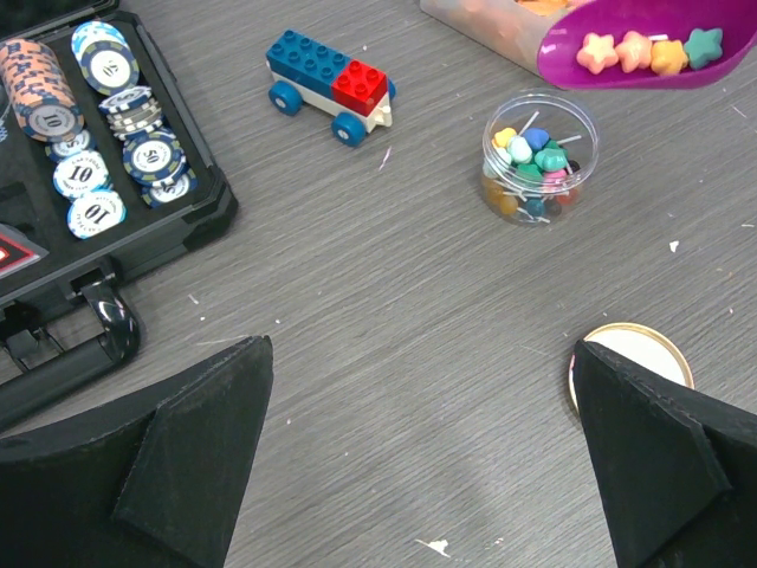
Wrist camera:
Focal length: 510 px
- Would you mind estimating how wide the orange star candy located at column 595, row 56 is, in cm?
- 2.1 cm
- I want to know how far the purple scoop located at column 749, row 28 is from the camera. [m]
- 0.270 m
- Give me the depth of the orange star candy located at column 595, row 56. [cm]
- 28.3 cm
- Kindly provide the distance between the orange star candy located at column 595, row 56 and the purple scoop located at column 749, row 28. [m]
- 0.080 m
